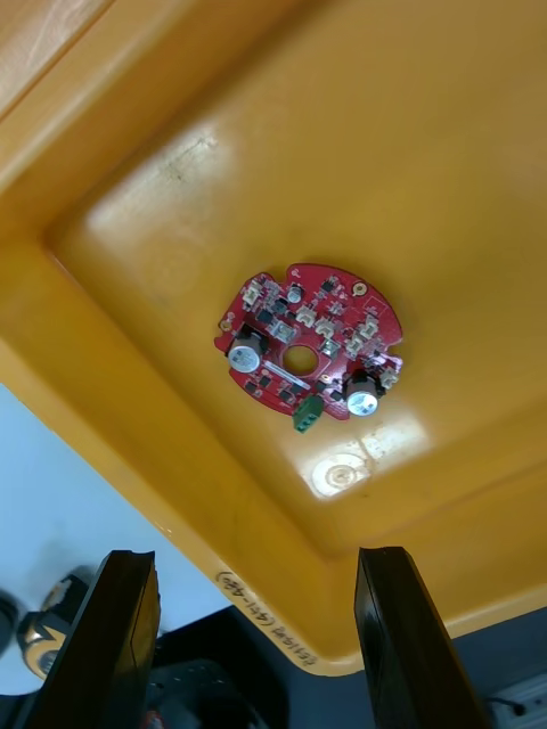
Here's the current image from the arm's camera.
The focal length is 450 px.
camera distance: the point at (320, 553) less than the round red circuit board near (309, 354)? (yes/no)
no
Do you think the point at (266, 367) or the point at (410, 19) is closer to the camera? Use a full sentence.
Out of the point at (266, 367) and the point at (410, 19), closest to the camera is the point at (410, 19).
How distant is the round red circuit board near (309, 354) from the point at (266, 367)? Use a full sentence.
The 3D distance between the point at (266, 367) and the round red circuit board near (309, 354) comes to 0.024 metres.
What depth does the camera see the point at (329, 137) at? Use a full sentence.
The camera is separated from the point at (329, 137) by 0.196 metres.
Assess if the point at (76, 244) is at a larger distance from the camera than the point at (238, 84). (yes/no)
yes
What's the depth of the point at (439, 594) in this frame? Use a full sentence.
By my estimate, the point at (439, 594) is 0.241 metres from the camera.
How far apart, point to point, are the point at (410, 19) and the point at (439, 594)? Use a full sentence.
The estimated distance from the point at (439, 594) to the point at (410, 19) is 0.274 metres.
